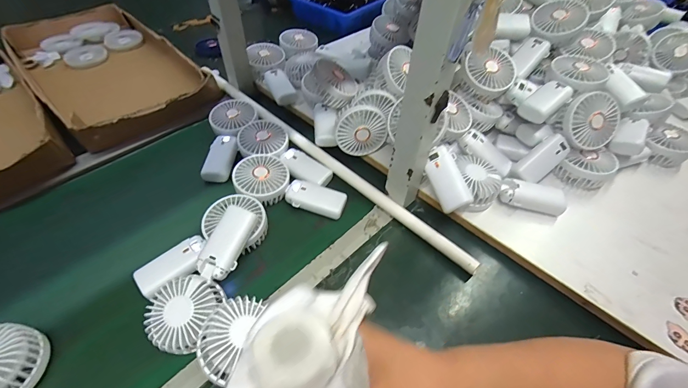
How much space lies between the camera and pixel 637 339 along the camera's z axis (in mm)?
400

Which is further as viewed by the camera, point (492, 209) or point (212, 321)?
point (492, 209)

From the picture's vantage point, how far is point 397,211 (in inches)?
20.00

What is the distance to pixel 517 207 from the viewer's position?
1.646ft

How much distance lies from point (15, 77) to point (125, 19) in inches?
11.80

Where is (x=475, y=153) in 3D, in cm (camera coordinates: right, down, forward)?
(21.5, -6.7, 54.0)

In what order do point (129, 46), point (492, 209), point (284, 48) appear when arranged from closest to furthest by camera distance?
point (492, 209), point (284, 48), point (129, 46)

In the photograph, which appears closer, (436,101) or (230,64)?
(436,101)

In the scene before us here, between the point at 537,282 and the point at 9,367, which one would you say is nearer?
the point at 9,367

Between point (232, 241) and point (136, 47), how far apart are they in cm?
70.3

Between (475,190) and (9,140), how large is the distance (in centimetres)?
75.9

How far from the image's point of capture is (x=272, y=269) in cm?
47.9

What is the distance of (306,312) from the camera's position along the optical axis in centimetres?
18.9

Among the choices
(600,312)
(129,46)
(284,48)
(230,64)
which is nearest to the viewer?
(600,312)

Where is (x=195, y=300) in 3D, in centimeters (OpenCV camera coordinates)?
(-17.3, 12.3, 38.3)

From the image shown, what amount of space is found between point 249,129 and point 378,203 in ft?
0.870

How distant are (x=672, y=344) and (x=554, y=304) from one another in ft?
0.400

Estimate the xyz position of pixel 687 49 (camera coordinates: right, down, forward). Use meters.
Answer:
(0.701, -0.294, 0.675)

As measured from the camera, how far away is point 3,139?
1.828 feet

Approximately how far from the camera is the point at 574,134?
0.513 meters

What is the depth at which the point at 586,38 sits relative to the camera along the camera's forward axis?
586 millimetres

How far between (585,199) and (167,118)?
0.751 metres

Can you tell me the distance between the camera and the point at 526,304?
1.454 feet
